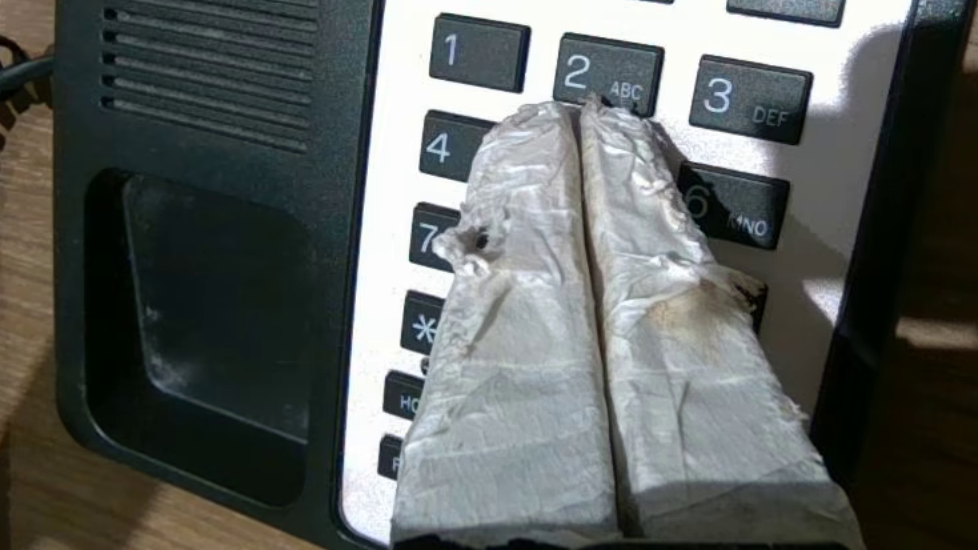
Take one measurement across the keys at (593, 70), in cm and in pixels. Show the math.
Actual size ~ 1.5 cm
Edge pixels: (557, 64), (658, 83)
Size in the image = sqrt((658 - 557)**2 + (83 - 64)**2) = 103 px
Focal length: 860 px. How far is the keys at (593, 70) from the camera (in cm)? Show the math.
Depth = focal length * actual size / size in the image = 860 * 1.5 / 103 = 12.5 cm
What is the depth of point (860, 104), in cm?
10.9
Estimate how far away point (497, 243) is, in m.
0.092
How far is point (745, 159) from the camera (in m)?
0.116
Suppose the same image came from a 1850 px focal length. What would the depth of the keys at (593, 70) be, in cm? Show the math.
Depth = focal length * actual size / size in the image = 1850 * 1.5 / 103 = 26.9 cm
